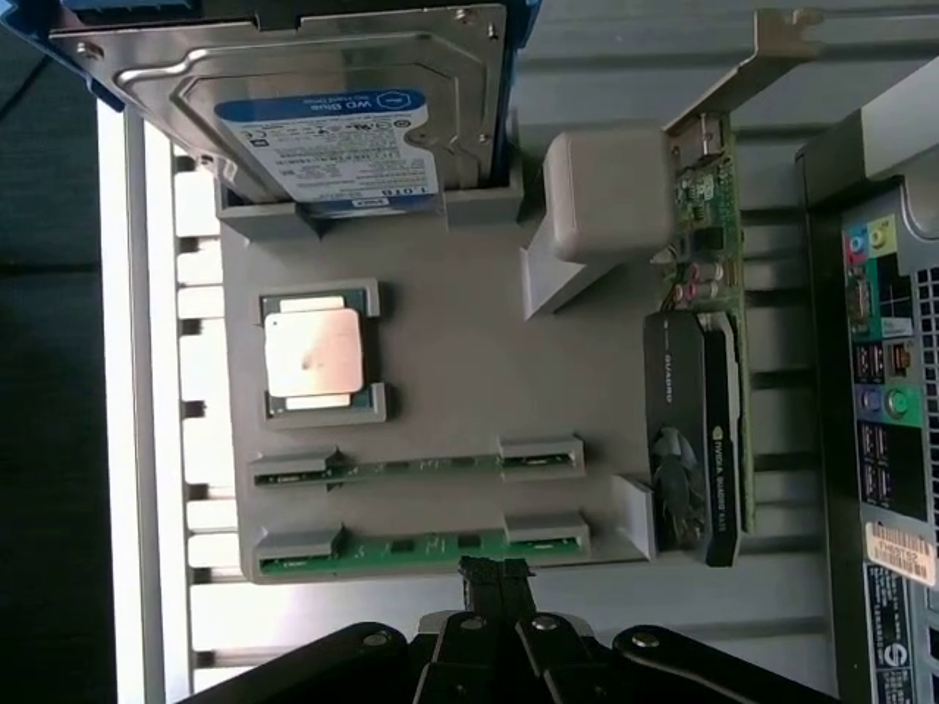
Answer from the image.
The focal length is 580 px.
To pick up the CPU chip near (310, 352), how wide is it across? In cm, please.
4.3 cm.
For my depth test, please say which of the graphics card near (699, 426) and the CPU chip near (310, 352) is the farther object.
The CPU chip.
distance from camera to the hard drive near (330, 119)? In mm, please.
168 mm.
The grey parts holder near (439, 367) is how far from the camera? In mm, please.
269 mm.
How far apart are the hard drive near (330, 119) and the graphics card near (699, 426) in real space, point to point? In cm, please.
15.6 cm.
